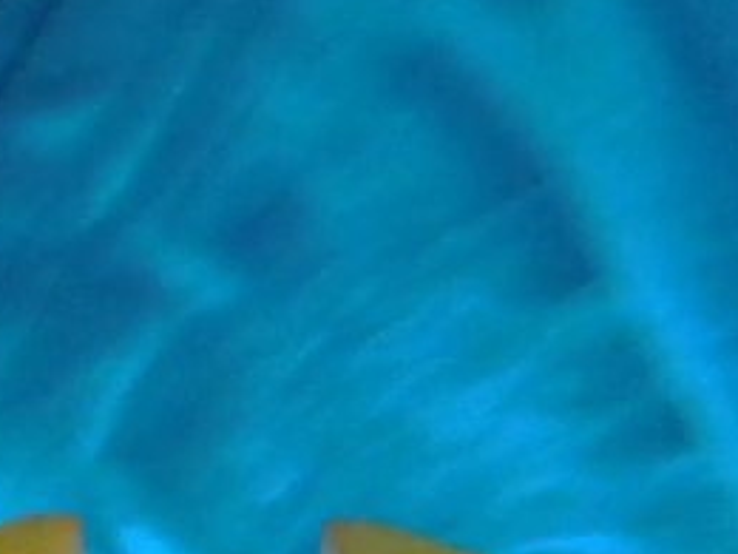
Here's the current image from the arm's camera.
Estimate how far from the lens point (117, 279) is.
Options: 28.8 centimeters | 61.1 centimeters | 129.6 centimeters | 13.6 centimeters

13.6 centimeters

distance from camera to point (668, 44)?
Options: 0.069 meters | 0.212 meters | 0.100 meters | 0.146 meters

0.146 meters

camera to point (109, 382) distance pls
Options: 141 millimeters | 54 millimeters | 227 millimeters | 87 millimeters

141 millimeters

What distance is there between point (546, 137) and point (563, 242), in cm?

1.5 centimeters

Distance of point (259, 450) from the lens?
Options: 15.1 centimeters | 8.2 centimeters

15.1 centimeters

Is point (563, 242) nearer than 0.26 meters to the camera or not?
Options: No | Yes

Yes

